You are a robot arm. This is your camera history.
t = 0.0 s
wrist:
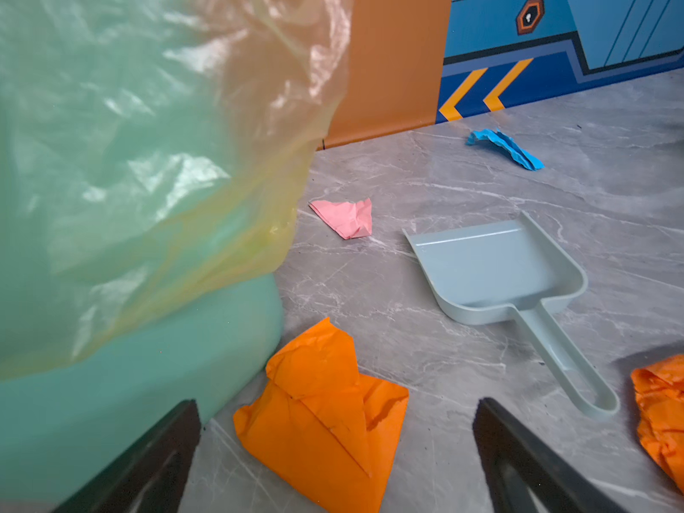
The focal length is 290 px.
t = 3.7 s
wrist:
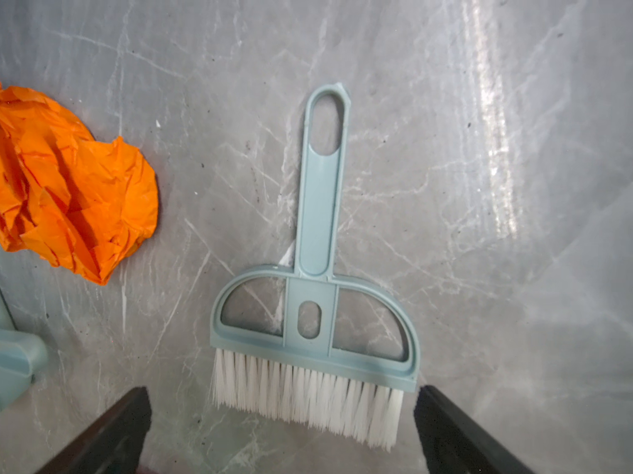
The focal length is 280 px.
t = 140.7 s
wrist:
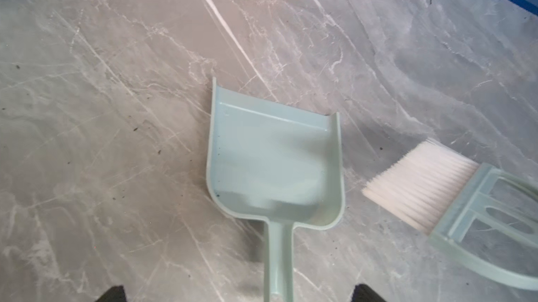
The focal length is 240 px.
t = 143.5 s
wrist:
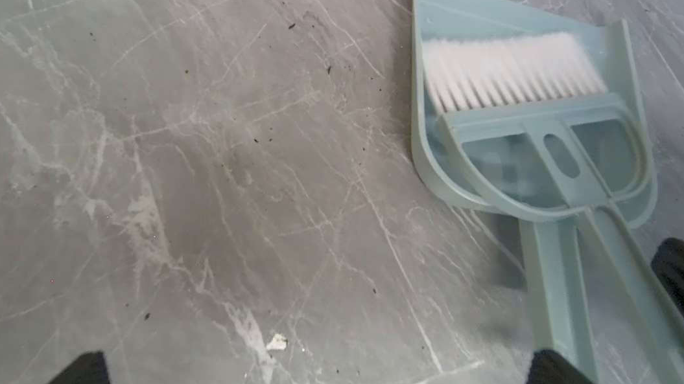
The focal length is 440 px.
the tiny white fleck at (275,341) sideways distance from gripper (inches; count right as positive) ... -0.6
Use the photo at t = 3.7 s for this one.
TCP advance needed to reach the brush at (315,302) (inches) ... 2.1
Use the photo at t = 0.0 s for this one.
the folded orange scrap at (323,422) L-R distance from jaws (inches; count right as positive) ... -0.3
